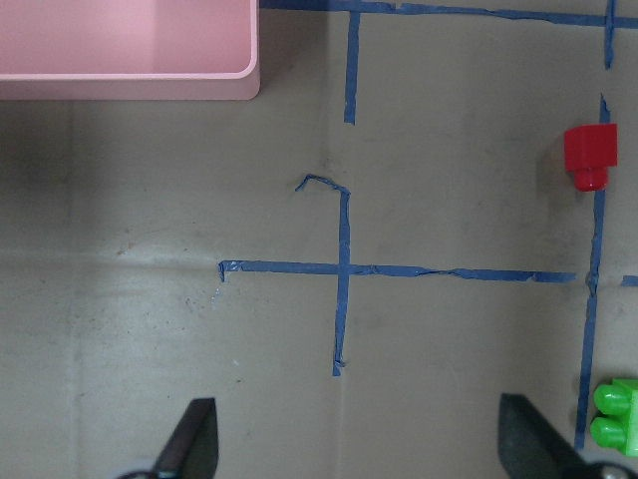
Q: What distance separates the red block located at (588, 155) from the camera? (in centimeters) Leave out the unit.
A: 40.1
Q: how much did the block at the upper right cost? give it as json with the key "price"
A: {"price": "can't tell from the photo"}
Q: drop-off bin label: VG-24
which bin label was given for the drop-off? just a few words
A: bin VG-24
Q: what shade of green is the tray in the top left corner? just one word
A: pink
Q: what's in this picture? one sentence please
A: a grayish surface marked with strips of blue tape, with a pink tray at the top left, a red block at the upper right, a green block at the lower right, and dark gripper fingers at the bottom.
Q: Checking: how far is the red block located at (588, 155) from the green block located at (615, 414)? (in centimeters) Leave out the unit.
A: 24.1
